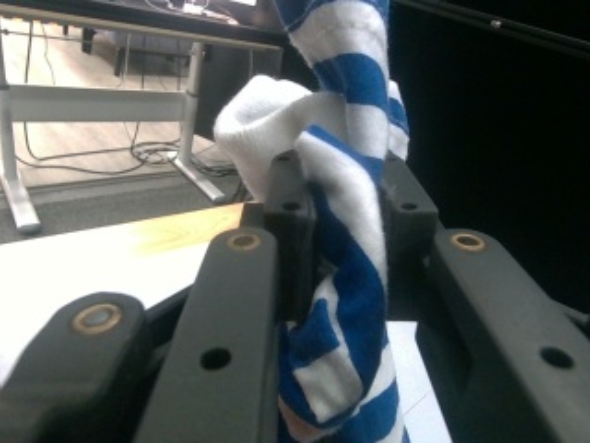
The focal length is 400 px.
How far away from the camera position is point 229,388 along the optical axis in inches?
1.95

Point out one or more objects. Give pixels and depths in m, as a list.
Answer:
- cloth [343,250]: 0.087 m

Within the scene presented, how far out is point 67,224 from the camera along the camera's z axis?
5.043 ft

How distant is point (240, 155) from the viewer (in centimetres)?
12.2

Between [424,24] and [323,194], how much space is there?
1333mm

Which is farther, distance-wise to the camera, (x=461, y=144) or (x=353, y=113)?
(x=461, y=144)

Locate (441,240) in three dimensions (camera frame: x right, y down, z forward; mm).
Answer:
(29, 4, 79)

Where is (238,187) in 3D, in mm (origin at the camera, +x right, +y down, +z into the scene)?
(-304, -186, 2194)

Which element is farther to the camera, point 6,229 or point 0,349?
point 6,229

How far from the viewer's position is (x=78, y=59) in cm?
333.2

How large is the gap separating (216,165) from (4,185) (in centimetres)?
104.0

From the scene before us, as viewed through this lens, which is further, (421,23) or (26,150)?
(26,150)

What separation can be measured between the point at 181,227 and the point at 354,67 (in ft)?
1.67

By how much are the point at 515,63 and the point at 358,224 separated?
3.893 ft

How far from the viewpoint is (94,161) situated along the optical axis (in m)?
2.01

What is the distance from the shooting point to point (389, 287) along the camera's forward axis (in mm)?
91

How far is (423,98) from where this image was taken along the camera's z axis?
4.088 ft

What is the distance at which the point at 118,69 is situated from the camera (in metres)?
3.37
